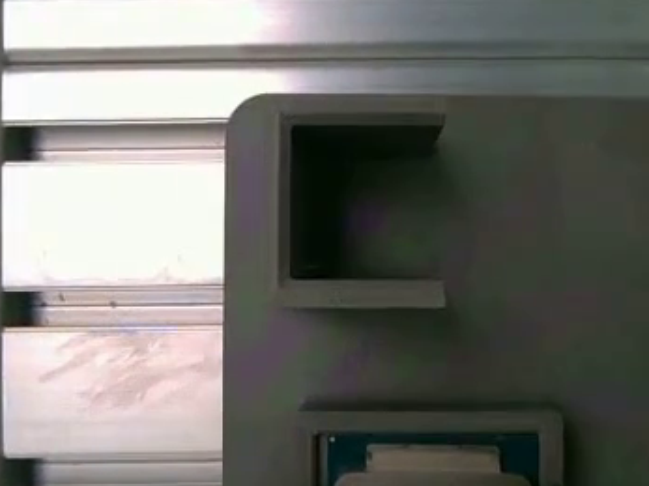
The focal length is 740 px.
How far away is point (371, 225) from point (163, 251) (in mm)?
51

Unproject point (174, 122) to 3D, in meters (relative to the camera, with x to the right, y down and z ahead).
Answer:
(-0.036, -0.029, 0.183)

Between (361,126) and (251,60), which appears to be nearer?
(361,126)

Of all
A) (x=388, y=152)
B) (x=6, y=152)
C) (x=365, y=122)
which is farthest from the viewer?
(x=6, y=152)

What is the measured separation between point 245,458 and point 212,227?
0.180ft

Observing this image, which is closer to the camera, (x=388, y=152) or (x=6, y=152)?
(x=388, y=152)

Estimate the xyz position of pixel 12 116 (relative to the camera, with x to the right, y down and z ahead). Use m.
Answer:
(-0.076, -0.031, 0.186)

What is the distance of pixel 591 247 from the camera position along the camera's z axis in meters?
0.17

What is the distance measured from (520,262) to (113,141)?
10.3 cm

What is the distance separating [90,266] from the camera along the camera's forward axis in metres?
0.18

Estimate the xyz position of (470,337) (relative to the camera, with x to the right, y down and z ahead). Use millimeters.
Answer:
(34, 22, 170)

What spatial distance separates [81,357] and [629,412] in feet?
0.43

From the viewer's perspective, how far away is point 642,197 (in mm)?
167

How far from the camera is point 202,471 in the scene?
18.0 cm

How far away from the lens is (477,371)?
0.556ft

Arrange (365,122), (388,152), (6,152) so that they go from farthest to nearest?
1. (6,152)
2. (388,152)
3. (365,122)

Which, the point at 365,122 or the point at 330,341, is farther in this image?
the point at 330,341

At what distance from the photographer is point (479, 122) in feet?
0.56

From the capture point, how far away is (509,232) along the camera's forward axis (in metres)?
0.17

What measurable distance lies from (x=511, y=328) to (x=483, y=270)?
0.049 feet

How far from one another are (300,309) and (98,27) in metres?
0.09

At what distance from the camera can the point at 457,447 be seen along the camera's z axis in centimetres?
15.7

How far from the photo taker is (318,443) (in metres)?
0.16
